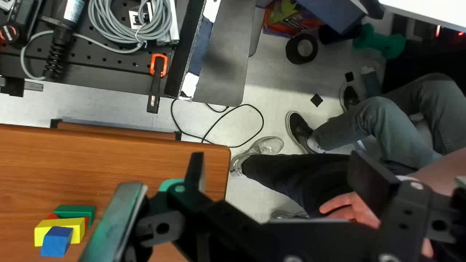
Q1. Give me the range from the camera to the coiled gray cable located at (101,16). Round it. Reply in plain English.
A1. It's 18 in away.

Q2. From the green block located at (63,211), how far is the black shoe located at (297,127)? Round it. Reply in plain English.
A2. 44 in

